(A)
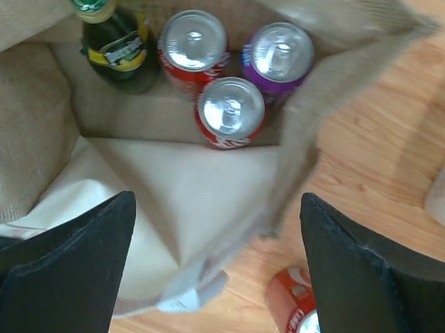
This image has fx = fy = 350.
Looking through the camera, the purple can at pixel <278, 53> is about 304 millimetres away.
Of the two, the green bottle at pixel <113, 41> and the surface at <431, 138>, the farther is the surface at <431, 138>.
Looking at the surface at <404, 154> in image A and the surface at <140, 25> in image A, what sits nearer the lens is the surface at <140, 25> in image A.
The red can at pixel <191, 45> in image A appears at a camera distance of 297 millimetres.
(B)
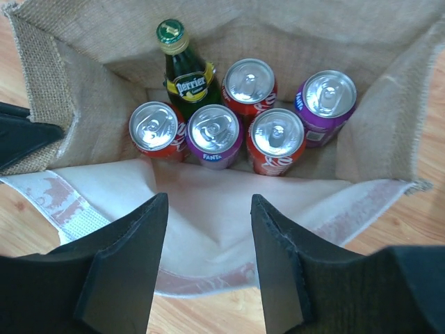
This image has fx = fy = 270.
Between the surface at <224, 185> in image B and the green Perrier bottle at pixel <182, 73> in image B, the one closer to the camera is the green Perrier bottle at pixel <182, 73> in image B.
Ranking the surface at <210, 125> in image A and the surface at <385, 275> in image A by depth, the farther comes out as the surface at <210, 125> in image A.
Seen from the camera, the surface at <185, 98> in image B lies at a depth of 304 millimetres.
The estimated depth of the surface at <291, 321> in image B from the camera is 73 millimetres.
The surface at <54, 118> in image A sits 323 millimetres from the camera.
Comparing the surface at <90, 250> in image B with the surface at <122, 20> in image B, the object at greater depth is the surface at <122, 20> in image B.
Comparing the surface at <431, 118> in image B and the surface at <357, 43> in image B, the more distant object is the surface at <431, 118> in image B.
